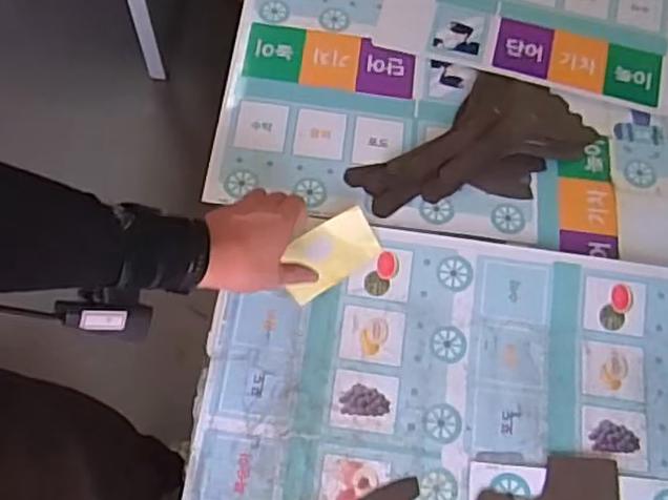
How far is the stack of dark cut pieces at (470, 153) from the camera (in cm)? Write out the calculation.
Opposite edges: (378, 218), (551, 92)
Actual size ≈ 25.3 cm
Apparent size = sqrt((551 - 378)^2 + (218 - 92)^2) = 214 px
Focal length ≈ 690 px
Depth = focal length * actual size / apparent size = 690 * 25.3 / 214 = 81.6 cm
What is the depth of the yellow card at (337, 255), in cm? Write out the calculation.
Opposite edges: (285, 288), (373, 232)
Actual size ≈ 11.1 cm
Apparent size = sqrt((373 - 285)^2 + (288 - 232)^2) = 104 px
Depth = focal length * actual size / apparent size = 690 * 11.1 / 104 = 73.6 cm
